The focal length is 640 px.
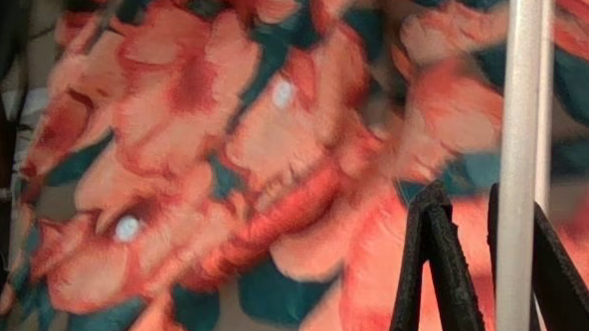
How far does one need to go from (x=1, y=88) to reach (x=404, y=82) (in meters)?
0.358

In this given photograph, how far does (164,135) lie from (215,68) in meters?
0.046

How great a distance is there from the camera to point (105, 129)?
40.1 centimetres

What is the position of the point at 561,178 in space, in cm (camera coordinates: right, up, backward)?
(9.6, -0.4, -22.0)

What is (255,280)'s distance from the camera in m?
0.281

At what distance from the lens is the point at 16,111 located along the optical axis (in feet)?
1.765

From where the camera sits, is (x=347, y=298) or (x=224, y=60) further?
(x=224, y=60)

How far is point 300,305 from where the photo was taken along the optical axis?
260 mm

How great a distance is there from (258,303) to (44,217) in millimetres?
173

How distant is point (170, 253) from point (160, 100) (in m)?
0.114

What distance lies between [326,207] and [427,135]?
5.3 centimetres

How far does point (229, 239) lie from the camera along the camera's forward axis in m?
0.281

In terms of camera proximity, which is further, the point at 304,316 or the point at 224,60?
the point at 224,60

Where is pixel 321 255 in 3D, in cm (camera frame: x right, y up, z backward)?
(1.2, -3.8, -26.8)

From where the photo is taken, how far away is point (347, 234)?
26.6 centimetres

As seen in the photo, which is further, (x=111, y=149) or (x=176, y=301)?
(x=111, y=149)

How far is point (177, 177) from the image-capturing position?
0.339 m

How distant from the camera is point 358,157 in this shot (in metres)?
0.283

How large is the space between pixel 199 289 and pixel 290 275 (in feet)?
0.125

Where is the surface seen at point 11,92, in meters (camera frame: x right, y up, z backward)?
(-0.205, 0.052, -0.539)

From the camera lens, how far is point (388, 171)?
27.3 centimetres
